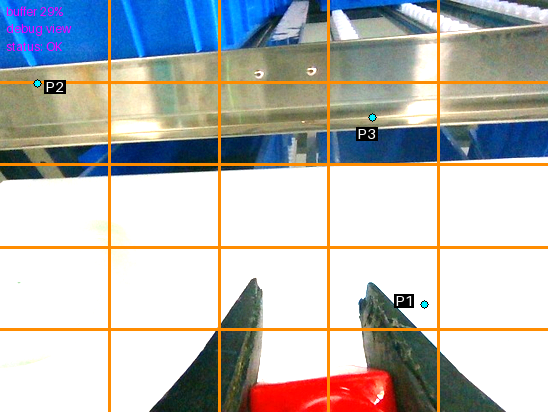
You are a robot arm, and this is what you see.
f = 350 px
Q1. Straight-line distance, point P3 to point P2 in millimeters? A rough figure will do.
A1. 394

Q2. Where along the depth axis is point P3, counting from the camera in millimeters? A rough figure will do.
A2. 411

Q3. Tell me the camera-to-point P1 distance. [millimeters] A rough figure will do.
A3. 329

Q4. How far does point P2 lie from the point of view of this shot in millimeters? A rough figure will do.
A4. 407

